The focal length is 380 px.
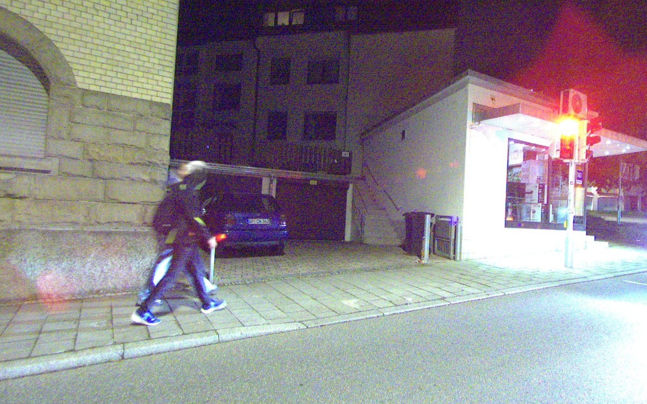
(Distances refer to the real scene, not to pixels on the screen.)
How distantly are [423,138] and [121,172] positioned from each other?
8011mm

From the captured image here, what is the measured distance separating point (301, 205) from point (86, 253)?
27.7 feet

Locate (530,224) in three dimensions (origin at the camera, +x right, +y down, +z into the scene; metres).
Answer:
(5.58, 0.60, 10.03)

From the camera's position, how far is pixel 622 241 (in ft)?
41.0

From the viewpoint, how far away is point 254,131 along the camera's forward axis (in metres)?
19.4

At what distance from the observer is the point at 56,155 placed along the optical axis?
5.09m

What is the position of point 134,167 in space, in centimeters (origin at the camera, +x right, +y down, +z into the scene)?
(-269, -47, 552)

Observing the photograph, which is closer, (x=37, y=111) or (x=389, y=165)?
(x=37, y=111)

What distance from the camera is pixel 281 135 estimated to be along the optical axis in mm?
19223

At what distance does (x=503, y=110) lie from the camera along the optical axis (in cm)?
809

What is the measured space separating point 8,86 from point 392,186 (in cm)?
1022

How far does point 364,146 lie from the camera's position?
16.4 meters

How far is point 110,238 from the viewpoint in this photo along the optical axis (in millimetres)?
5363

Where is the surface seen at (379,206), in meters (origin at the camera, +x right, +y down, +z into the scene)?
(2.11, 0.15, 14.07)

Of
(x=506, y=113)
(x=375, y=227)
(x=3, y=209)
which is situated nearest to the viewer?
(x=3, y=209)

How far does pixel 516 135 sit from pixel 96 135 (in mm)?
9322

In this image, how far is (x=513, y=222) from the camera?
9.77 meters

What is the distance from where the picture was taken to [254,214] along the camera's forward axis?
8242 mm

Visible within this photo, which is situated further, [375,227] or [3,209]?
[375,227]

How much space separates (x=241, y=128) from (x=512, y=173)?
1280 centimetres

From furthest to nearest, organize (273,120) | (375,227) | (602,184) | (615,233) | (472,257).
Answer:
(602,184) > (273,120) > (615,233) > (375,227) > (472,257)

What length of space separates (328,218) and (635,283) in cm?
882
